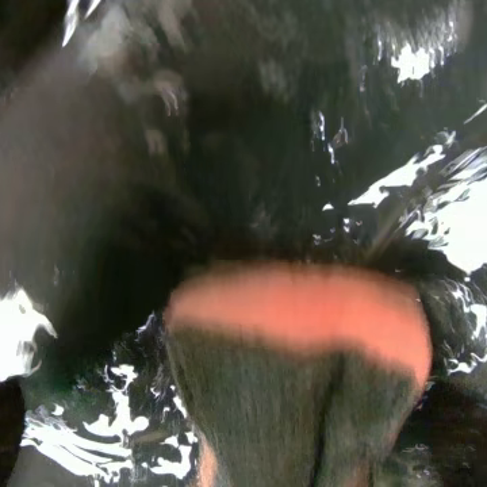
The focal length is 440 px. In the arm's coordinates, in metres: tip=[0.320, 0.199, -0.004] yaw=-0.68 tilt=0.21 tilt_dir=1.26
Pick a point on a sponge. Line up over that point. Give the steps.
Sponge: at (295, 318)
Spot straight below the gripper: (224, 400)
Offset right in the image: about 0.014 m
Offset up in the image: about 0.024 m
Image right, in the arm's axes = (cos(yaw), sin(yaw)) = (cos(-0.68), sin(-0.68)) = (0.778, -0.629)
Image up, in the arm's axes = (-sin(yaw), cos(yaw)) = (0.629, 0.778)
Move = offset right * image right + offset up * image up = 0.014 * (0.778, -0.629) + 0.024 * (0.629, 0.778) = (0.026, 0.010) m
New position = tip + move = (0.320, 0.199) + (0.026, 0.010) = (0.346, 0.209) m
Distance to move = sqrt(0.026^2 + 0.010^2) = 0.028 m
Lined up before the move (within 0.02 m)? 0.028 >= 0.02, so no
